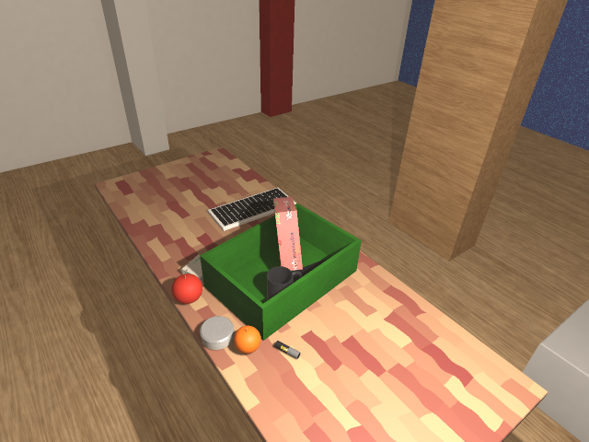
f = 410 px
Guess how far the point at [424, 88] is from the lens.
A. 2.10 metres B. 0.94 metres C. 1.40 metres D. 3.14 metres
A
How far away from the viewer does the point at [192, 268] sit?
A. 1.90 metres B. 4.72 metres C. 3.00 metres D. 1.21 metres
D
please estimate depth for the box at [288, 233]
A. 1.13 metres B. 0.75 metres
A
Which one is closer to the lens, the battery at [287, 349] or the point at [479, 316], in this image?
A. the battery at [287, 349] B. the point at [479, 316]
A
